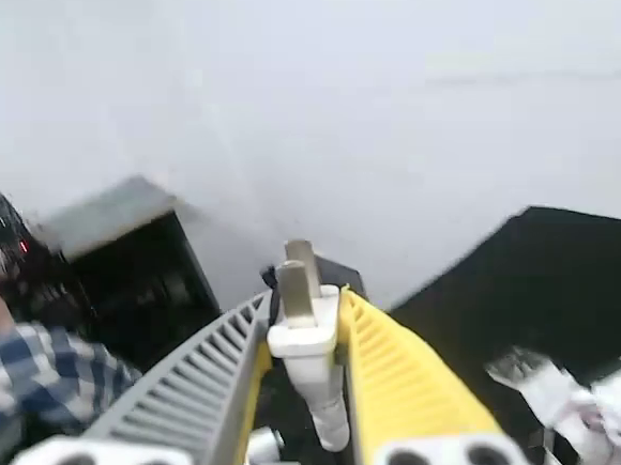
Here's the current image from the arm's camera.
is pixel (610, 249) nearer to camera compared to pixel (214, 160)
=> Yes.
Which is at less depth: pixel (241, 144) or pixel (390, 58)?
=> pixel (390, 58)
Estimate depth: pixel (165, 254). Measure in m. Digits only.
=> 1.663
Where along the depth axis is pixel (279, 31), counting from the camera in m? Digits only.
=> 1.151
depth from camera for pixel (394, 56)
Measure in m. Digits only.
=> 0.956
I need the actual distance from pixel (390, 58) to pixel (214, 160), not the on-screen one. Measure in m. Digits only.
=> 0.837
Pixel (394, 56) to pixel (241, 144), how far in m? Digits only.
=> 0.681
